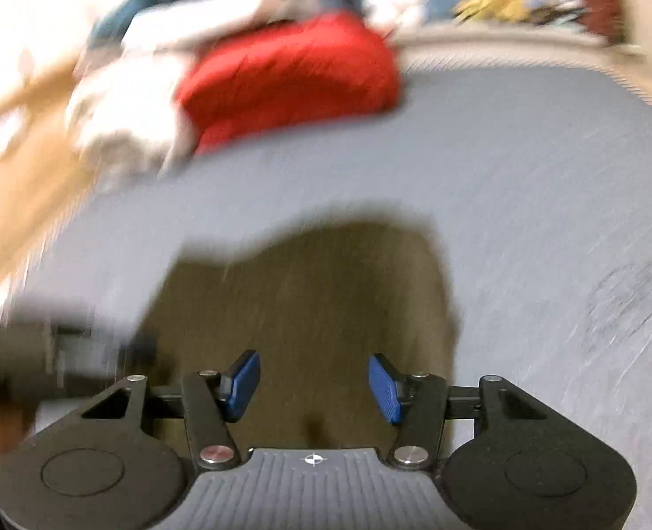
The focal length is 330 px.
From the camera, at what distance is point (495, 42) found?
87.9 centimetres

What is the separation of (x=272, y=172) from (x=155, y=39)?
668mm

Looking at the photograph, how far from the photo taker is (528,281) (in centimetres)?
27.8

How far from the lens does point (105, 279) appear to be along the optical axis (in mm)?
526

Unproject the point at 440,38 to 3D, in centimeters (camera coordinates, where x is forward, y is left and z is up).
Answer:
(94.8, -42.4, 83.7)

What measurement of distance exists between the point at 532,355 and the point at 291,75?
2.353ft

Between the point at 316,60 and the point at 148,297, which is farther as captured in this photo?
the point at 316,60

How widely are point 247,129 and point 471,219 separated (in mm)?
676

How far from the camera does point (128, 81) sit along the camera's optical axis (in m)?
0.790

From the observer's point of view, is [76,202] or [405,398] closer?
[405,398]

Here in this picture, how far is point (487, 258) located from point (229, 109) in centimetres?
75.3

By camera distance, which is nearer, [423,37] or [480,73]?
[480,73]

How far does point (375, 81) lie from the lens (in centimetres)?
65.5

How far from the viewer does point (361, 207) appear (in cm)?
44.2

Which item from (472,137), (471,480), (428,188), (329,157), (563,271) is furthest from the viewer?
(329,157)

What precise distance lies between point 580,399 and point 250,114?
88.1cm

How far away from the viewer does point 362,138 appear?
0.618 metres

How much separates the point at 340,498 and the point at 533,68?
122.5 cm

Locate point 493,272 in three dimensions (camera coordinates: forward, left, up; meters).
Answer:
(0.300, -0.167, -0.006)

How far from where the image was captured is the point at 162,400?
8.0 cm

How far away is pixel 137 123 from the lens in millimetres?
819

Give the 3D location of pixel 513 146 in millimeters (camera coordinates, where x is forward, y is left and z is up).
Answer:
(460, -311, 200)

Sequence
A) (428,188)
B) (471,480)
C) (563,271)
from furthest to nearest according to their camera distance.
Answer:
(428,188) > (563,271) > (471,480)
